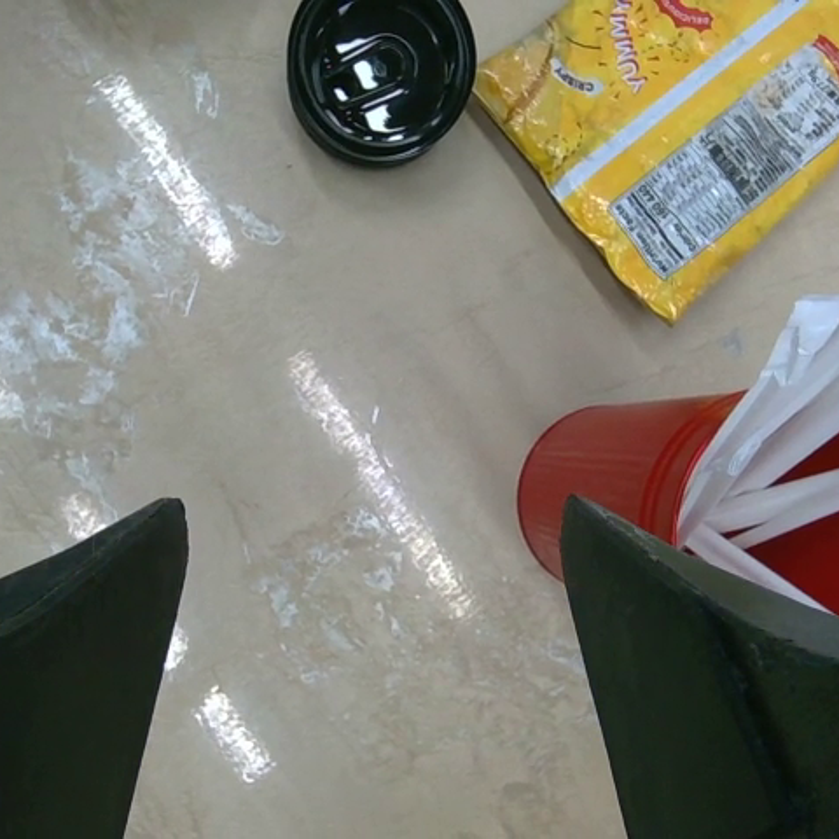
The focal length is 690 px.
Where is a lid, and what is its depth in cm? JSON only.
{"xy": [378, 69], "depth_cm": 33.9}
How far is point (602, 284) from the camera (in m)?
0.390
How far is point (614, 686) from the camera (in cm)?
11.6
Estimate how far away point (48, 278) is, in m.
0.349
